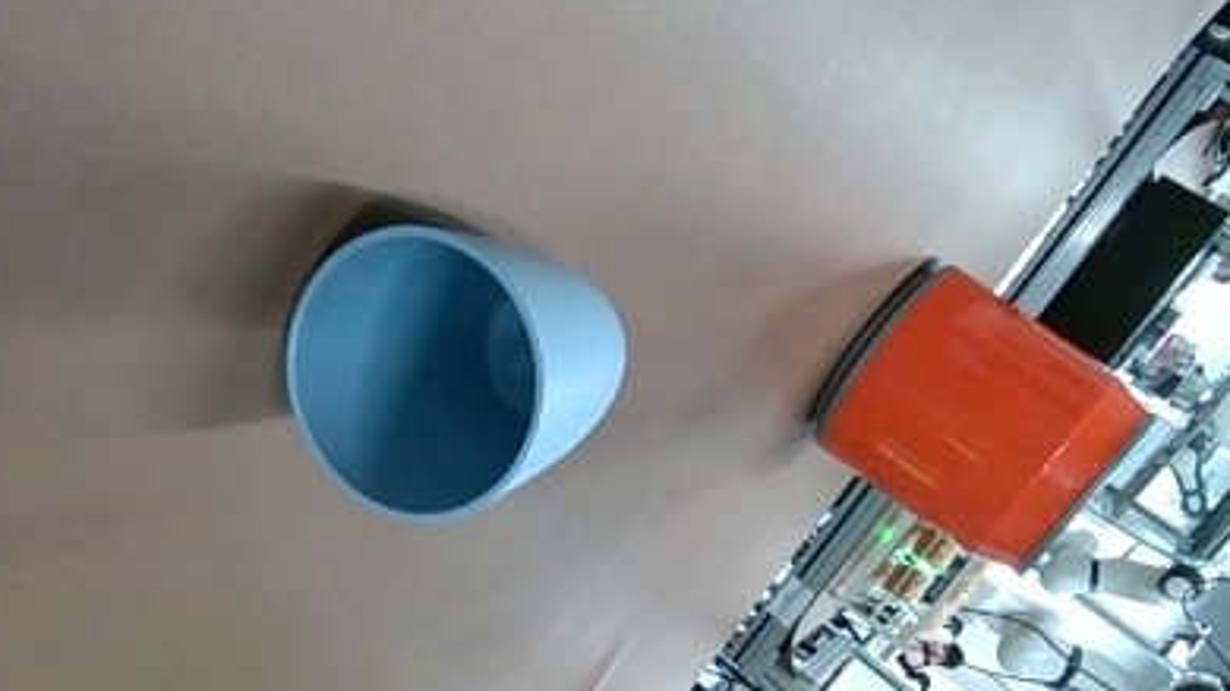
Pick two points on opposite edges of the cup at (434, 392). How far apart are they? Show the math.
True size ≈ 8.2 cm
Edge pixels: (376, 509), (507, 246)
Size in pixels = √((507 - 376)² + (509 - 246)²) = 294 px
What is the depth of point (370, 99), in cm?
30.5
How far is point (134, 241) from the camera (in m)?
0.274
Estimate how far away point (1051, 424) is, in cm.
89.8
